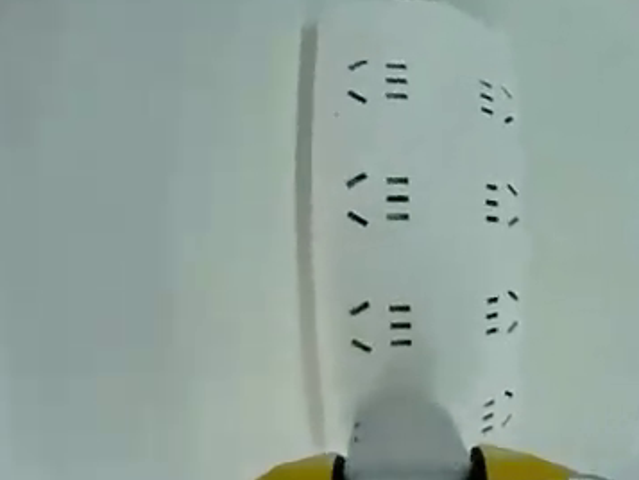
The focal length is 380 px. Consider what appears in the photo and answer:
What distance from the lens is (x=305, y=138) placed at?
0.151 meters

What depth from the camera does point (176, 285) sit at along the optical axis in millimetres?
146

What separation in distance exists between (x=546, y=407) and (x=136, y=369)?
0.213 metres

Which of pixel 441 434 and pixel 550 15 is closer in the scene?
pixel 441 434

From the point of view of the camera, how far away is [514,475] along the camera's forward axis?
73 mm

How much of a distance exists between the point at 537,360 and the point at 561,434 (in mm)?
62

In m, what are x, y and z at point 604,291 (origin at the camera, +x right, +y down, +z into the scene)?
(0.169, 0.027, 0.179)

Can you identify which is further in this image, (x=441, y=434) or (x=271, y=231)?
(x=271, y=231)

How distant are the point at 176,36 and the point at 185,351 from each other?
134 mm

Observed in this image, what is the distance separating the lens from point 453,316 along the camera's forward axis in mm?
129

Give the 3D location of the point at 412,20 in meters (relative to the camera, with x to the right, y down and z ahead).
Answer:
(0.031, -0.088, 0.130)

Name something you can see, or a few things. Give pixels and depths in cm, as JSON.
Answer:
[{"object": "white charger", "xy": [407, 470], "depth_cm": 8.3}, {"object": "white power strip", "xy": [412, 237], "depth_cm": 12.7}, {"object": "white desk", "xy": [90, 273], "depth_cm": 14.1}]

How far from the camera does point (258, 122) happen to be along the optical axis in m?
0.149

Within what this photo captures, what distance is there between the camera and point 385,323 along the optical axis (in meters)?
0.127

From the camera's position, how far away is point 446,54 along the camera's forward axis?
131mm

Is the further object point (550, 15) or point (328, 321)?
point (550, 15)

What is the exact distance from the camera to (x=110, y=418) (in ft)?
0.463

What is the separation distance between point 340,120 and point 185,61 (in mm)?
78
